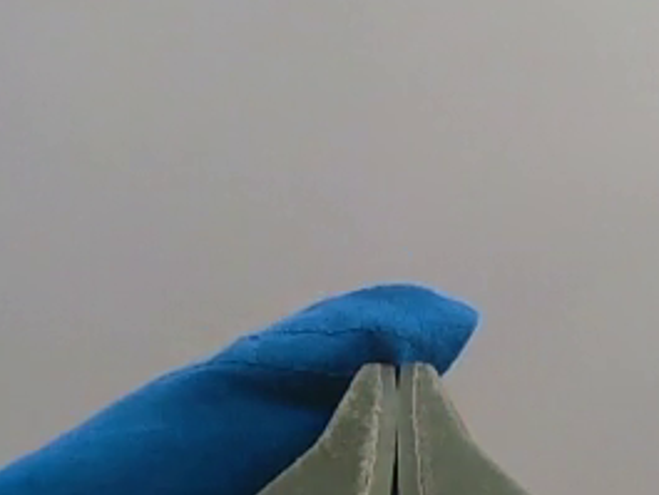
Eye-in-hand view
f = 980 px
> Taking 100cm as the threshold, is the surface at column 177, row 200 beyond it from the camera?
No.
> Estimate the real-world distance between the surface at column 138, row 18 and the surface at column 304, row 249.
24.1cm.
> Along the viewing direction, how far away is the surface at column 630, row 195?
82.0cm.
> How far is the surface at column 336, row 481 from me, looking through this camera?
9.6cm.
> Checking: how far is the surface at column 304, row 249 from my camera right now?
84.4cm.
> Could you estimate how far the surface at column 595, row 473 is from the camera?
83.3cm.
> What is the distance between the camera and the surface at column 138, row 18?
84.5cm.
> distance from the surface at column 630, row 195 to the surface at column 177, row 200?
38.7cm.
